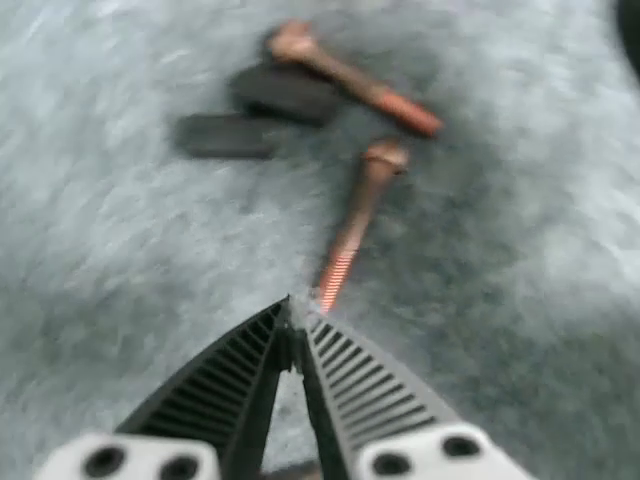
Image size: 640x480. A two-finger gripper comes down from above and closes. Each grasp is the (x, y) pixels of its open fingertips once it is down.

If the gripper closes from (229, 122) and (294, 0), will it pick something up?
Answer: No

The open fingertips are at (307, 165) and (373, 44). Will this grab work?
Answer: Yes

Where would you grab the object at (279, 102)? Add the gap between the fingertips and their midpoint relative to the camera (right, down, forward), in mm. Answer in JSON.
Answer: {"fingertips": [[253, 39], [349, 132]], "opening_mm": 54, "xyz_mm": [-8, -63, 185]}

